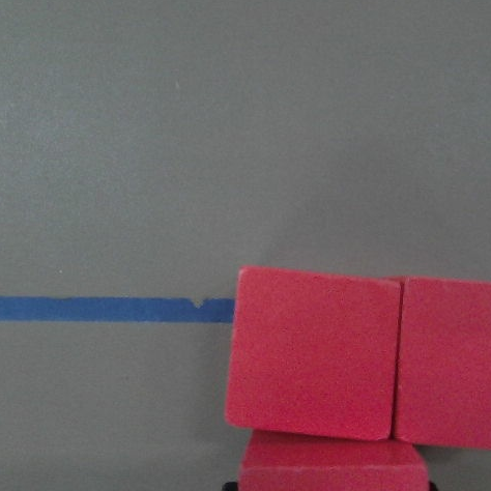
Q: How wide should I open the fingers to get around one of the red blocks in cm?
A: 5.1 centimeters
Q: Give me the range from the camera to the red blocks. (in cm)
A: 14.8 centimeters
